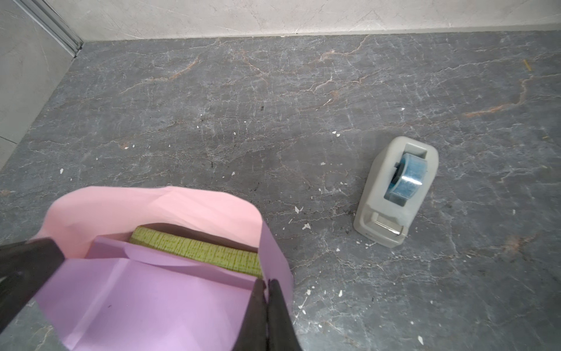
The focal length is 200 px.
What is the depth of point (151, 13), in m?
0.444
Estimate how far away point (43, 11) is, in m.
0.470
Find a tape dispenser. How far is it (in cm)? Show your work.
Location: (395, 195)
Opposite edges: (370, 239), (417, 141)
Size in the image = sqrt((417 - 370)^2 + (239 - 141)^2) = 109 px
True size: about 12.1 cm
Depth = focal length * true size / size in the image = 200 * 12.1 / 109 = 22.2 cm
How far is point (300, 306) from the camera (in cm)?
23.3
